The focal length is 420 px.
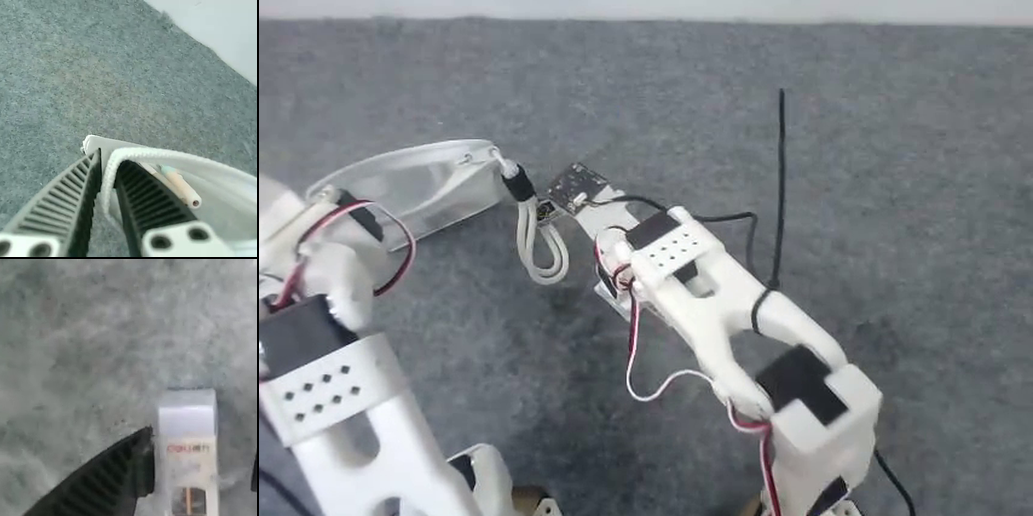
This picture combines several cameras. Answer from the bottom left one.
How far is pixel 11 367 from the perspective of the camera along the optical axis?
15.1 centimetres

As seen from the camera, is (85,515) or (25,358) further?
(25,358)

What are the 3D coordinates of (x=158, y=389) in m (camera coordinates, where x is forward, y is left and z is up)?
(0.146, -0.010, -0.001)

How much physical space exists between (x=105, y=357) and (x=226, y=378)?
0.042 metres

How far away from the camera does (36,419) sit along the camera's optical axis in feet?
0.504

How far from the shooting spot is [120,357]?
145 millimetres

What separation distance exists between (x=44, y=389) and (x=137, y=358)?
3.3 centimetres

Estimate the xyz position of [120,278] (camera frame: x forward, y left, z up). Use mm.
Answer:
(140, 2, 36)

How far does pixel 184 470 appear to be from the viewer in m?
0.134

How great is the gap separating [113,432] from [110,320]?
0.039 meters

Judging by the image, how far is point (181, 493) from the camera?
0.137 meters

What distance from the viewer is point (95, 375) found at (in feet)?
0.485

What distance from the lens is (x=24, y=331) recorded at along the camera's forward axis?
0.148 metres

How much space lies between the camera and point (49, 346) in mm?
148

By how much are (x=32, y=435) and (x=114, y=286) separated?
2.32 inches

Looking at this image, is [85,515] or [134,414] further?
[134,414]

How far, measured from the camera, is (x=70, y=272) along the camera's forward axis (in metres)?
0.142

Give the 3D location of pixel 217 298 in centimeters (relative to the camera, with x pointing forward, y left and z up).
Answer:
(13.7, -2.9, 2.9)

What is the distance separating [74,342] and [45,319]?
1.2 centimetres

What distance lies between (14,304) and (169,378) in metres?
0.056
